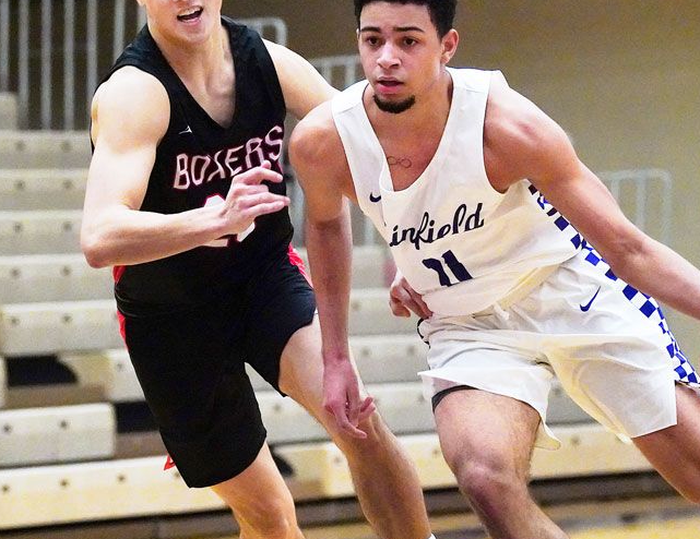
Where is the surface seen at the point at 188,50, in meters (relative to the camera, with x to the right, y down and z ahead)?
(-0.45, -0.61, 7.40)

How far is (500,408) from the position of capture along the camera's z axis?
671cm

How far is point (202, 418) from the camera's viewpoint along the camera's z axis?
7.71 meters

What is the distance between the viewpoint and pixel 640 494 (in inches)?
572

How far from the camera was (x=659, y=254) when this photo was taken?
6.43 m

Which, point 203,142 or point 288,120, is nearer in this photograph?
point 203,142

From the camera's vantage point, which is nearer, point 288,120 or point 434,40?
point 434,40

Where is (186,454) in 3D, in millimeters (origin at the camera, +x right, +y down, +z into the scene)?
(-482, 545, 7781)

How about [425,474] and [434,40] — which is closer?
[434,40]

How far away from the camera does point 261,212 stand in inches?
243

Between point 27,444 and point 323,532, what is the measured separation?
1492 millimetres

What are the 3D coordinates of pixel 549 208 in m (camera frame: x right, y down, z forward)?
(0.54, -0.16, 7.14)

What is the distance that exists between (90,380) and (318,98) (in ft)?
21.0

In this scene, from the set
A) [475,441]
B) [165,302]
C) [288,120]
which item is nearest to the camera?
[475,441]

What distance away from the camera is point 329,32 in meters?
20.1

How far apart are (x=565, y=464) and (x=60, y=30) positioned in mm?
8834

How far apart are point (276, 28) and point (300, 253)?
494 cm

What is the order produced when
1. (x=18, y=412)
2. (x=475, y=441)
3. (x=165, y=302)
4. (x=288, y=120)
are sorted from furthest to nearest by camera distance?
(x=288, y=120) > (x=18, y=412) > (x=165, y=302) > (x=475, y=441)

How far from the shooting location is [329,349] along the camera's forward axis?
7083mm

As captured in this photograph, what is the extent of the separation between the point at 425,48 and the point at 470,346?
90cm

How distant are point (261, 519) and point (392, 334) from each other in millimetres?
7528

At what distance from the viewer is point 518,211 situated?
698 centimetres

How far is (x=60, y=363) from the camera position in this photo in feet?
47.0
